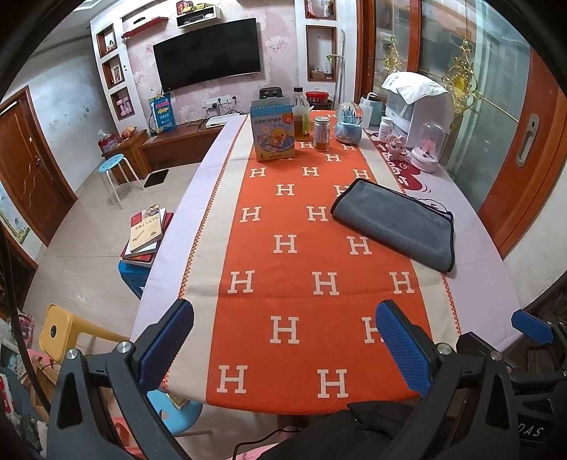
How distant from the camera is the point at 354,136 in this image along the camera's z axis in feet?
2.229

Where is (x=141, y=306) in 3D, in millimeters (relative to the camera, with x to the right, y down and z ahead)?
(-279, 132, 353)

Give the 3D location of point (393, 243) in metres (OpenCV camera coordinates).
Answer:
(0.225, 0.008, 0.403)

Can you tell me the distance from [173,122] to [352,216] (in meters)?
2.480

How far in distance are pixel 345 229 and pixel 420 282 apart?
0.195 metres

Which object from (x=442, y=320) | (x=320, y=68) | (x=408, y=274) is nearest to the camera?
(x=442, y=320)

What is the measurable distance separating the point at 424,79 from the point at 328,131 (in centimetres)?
44.5

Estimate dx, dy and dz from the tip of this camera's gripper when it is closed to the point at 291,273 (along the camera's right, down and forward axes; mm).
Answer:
(17, 27, 260)

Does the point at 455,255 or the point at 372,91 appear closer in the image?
the point at 455,255

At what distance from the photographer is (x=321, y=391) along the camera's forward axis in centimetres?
25.8

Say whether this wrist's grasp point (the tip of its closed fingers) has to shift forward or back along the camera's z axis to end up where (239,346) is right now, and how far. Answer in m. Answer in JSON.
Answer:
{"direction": "forward", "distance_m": 0.179}

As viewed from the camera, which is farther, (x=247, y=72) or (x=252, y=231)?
(x=247, y=72)

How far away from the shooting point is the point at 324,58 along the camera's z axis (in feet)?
5.153

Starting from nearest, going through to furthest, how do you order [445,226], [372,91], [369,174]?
[445,226] < [369,174] < [372,91]

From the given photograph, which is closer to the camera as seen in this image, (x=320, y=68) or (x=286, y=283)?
(x=286, y=283)

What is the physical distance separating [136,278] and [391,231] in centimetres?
91.8

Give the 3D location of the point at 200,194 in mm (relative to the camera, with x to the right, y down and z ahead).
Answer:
(-226, -125, 562)

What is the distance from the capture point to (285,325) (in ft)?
1.078

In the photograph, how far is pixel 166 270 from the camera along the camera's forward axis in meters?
0.406

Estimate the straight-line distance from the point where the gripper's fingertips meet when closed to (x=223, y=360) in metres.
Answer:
0.242

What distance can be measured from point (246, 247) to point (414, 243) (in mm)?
345

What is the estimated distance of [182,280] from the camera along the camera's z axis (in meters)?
0.390

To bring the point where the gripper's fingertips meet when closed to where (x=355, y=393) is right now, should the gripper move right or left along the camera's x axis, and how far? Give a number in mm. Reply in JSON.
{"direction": "right", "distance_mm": 108}

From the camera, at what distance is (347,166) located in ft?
2.011

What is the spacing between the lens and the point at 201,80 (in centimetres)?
170.6

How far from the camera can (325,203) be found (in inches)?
19.93
